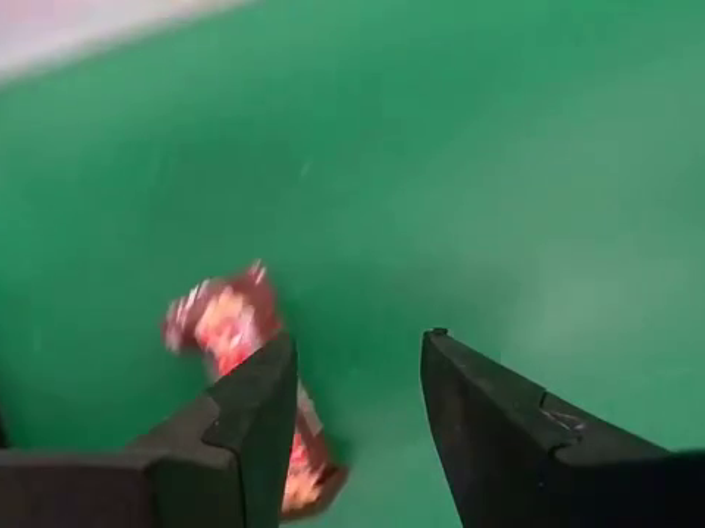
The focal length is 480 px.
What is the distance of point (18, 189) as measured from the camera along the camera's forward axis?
0.590 feet

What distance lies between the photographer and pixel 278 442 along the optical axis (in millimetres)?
81

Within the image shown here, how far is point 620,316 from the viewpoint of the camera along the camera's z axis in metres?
0.190

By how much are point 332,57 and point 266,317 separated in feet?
0.342

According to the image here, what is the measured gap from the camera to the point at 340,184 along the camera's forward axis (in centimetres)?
18.6

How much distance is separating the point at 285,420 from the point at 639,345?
160 millimetres

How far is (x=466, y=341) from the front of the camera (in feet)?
0.612

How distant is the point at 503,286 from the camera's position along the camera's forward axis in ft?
0.617

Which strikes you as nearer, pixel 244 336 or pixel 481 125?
pixel 244 336

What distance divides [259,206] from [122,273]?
60mm

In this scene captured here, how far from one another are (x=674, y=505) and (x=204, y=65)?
19.3cm

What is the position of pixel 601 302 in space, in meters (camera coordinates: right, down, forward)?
(0.095, 0.015, 0.190)

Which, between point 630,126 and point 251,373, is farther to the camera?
point 630,126

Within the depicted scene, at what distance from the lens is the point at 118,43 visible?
0.599 feet

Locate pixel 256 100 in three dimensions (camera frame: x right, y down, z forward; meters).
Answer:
(-0.038, -0.064, 0.185)

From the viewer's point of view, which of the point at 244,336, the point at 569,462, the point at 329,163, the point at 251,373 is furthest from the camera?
the point at 329,163

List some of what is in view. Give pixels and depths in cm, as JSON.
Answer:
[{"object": "red-pink sweet", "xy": [228, 326], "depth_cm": 16.6}]

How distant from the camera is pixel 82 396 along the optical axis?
17.9 cm
